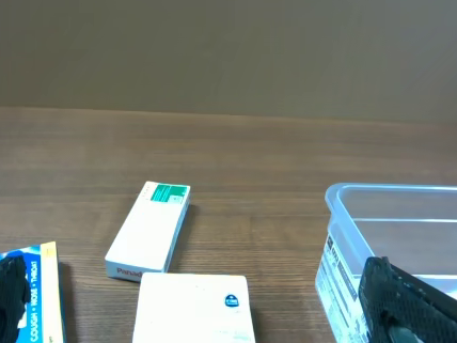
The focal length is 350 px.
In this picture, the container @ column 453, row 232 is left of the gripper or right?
right

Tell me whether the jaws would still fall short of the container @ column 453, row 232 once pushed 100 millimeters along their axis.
Yes

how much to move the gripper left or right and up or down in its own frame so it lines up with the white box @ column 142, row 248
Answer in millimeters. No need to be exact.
left: 46 / down: 135

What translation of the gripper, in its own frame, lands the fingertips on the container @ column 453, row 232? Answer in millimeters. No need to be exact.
right: 223 / down: 121 / forward: 166

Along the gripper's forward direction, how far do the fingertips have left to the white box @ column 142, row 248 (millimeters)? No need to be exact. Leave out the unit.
162

